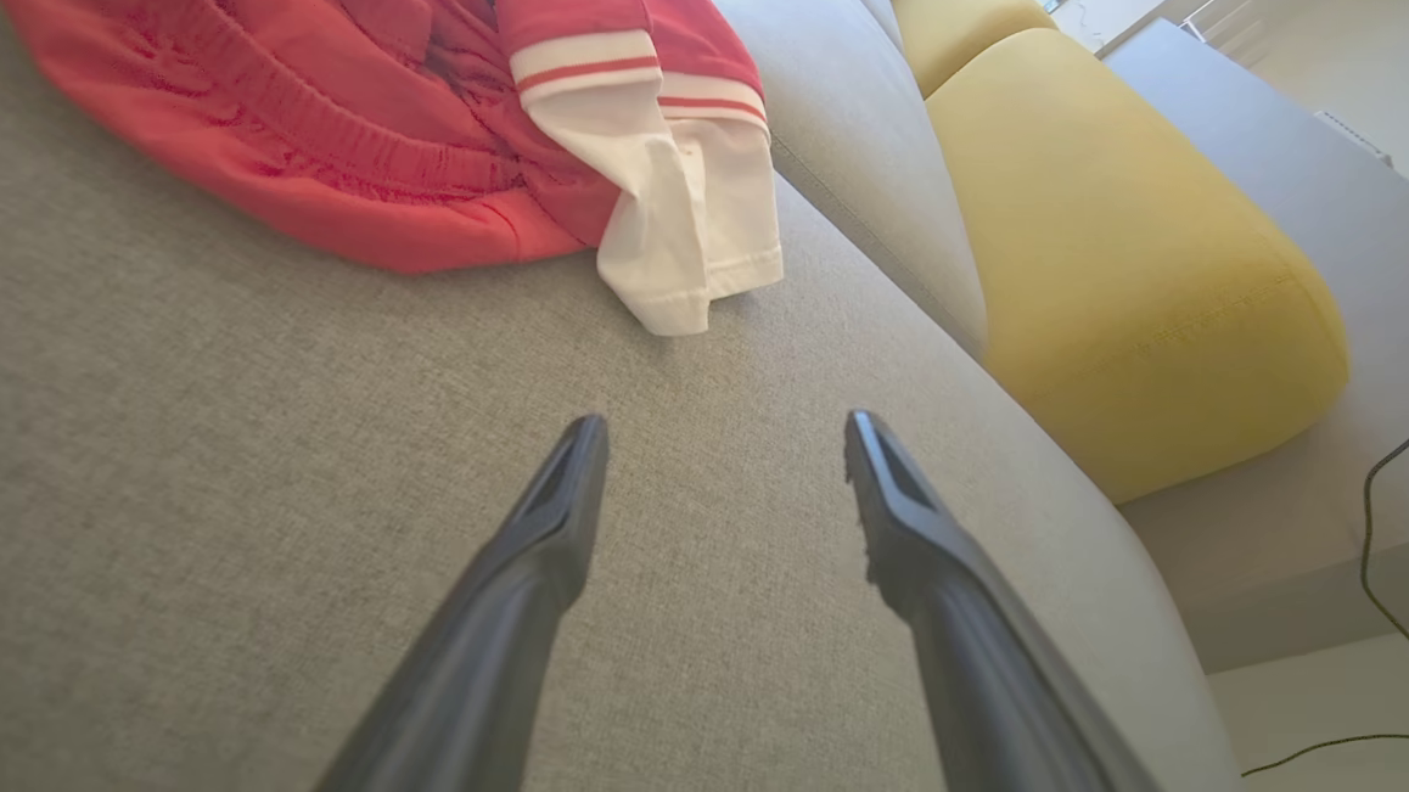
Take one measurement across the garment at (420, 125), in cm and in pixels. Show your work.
True span ≈ 21.5 cm
Edge pixels: (106, 125), (764, 125)
Span in pixels = 764 - 106 = 658 px
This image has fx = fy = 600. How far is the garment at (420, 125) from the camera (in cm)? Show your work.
Depth = focal length × true span / span in pixels = 600 × 21.5 / 658 = 19.6 cm
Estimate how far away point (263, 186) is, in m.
0.145
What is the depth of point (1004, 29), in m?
1.522
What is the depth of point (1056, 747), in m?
0.053
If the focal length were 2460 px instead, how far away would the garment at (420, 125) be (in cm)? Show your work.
Depth = focal length × true span / span in pixels = 2460 × 21.5 / 658 = 80.4 cm
